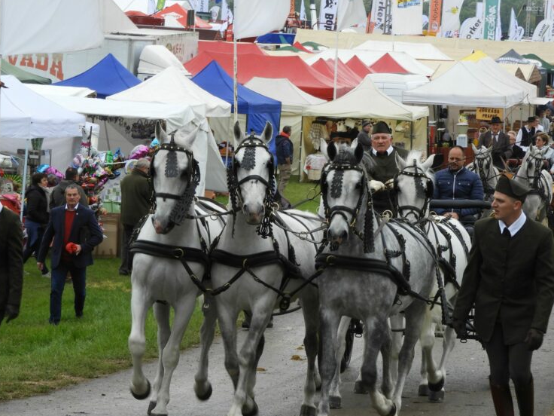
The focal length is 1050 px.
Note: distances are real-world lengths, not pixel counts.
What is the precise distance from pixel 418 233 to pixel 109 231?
33.1ft

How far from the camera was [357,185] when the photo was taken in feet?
25.5

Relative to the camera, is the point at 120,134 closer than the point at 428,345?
No

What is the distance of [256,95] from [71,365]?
18515mm

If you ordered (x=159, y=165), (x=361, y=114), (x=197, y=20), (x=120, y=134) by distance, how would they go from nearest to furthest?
(x=159, y=165)
(x=120, y=134)
(x=361, y=114)
(x=197, y=20)

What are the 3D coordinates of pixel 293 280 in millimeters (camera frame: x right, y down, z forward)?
(136, 612, 8855)

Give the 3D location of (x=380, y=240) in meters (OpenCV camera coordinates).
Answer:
(0.81, 0.26, 8.19)

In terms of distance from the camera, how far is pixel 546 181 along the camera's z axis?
19450 mm

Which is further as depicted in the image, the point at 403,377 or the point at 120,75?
the point at 120,75

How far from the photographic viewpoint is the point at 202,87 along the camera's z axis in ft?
90.8

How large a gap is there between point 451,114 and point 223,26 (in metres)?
38.7

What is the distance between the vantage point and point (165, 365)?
27.5 ft

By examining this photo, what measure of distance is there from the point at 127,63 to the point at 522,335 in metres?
27.0

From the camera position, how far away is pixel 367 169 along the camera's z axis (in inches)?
356

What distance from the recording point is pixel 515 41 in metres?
67.3

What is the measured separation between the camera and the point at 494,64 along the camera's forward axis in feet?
125

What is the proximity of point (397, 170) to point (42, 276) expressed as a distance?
7.62m

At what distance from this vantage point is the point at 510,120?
43855 millimetres

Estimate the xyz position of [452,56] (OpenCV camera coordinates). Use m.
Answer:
(10.95, -9.44, 65.69)

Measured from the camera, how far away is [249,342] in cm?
826

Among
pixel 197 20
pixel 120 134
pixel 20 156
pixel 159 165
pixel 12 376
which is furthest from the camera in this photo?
pixel 197 20

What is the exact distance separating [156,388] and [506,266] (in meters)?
3.10
